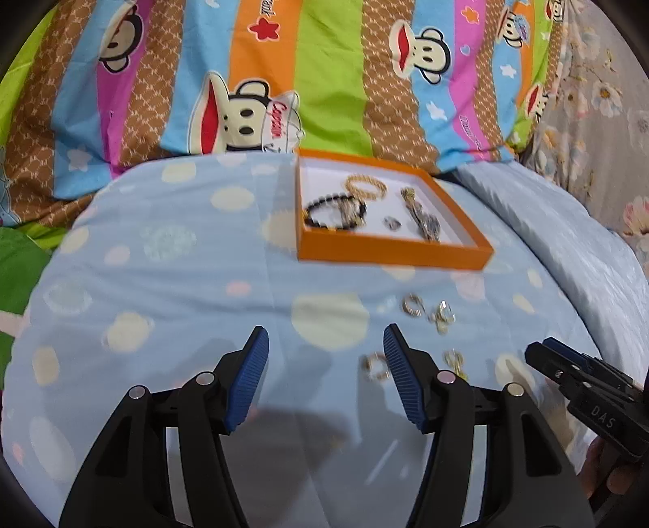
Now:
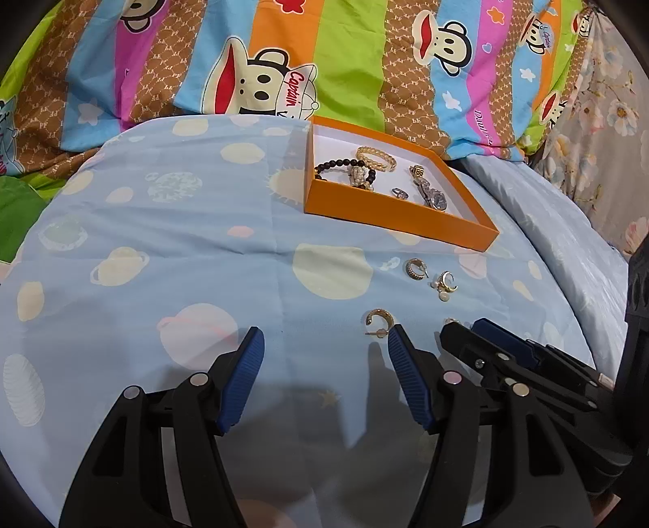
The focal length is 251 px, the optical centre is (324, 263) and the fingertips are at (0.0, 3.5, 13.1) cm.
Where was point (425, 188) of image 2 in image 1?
[417, 213]
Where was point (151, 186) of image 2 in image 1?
[147, 244]
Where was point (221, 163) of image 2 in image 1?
[212, 212]
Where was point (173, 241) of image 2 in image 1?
[175, 304]
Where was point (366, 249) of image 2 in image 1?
[361, 292]
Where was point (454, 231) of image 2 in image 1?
[449, 257]
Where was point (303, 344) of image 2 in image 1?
[307, 395]
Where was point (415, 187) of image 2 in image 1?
[407, 211]
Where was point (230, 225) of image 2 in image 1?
[227, 283]
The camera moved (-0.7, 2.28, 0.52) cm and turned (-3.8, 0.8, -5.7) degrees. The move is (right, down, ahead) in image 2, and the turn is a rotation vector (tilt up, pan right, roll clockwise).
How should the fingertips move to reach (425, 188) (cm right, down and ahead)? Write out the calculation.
In image 1: (417, 213)
Lens distortion: too large to triangulate
Estimated depth ≈ 28.7 cm
Right of the camera ≈ 12.7 cm
Down from the camera ≈ -9.4 cm
From the fingertips = (right, down, depth) - fingertips = (12.7, -9.4, 28.7) - (0.0, 3.5, 13.1) = (12.7, -12.9, 15.6) cm
If I closed now, would that point be between the fingertips? no
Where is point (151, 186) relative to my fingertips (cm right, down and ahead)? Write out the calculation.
In image 1: (147, 244)
Lens distortion: too large to triangulate
Estimated depth ≈ 17.8 cm
Right of the camera ≈ -15.4 cm
Down from the camera ≈ -6.9 cm
From the fingertips = (right, down, depth) - fingertips = (-15.4, -6.9, 17.8) - (0.0, 3.5, 13.1) = (-15.4, -10.4, 4.7) cm
If I closed now, would that point be between the fingertips? no
